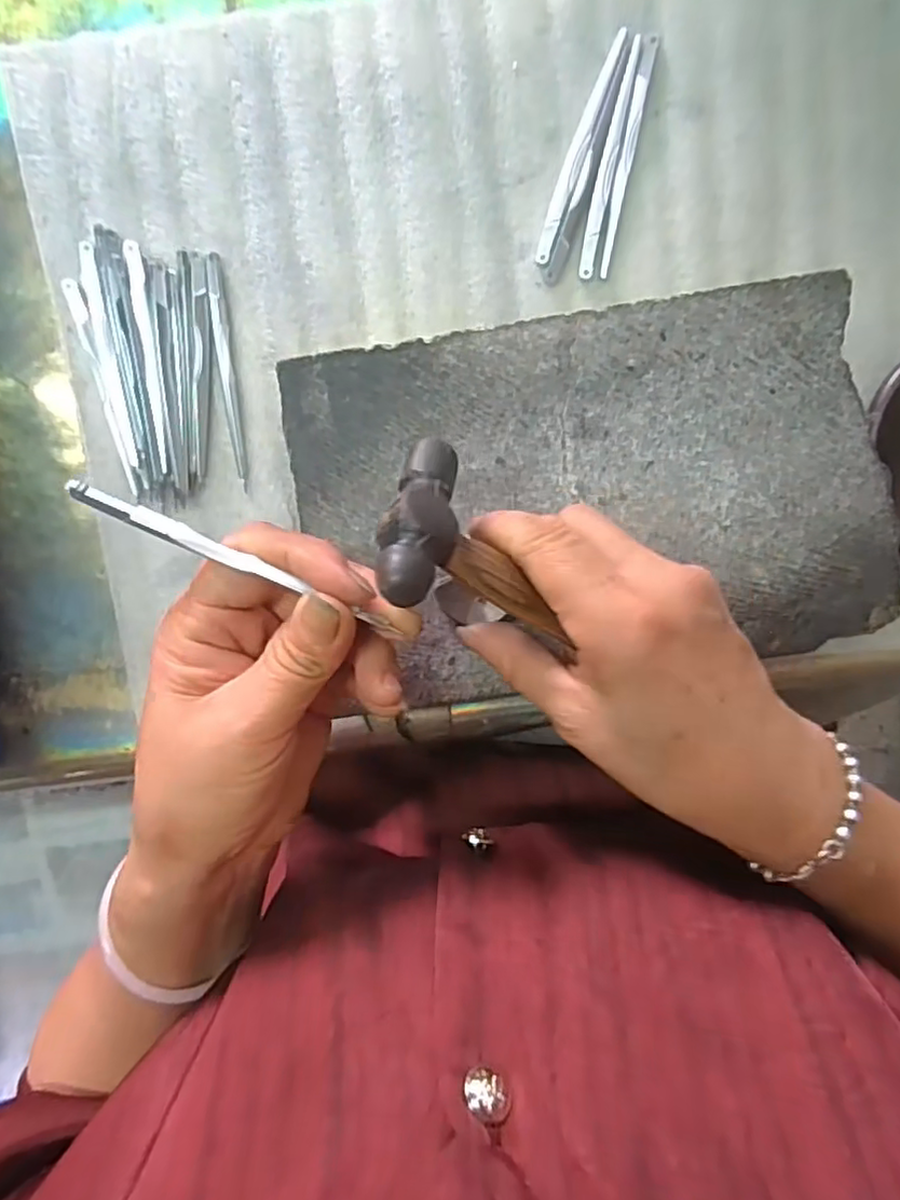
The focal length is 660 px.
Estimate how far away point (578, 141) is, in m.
0.297
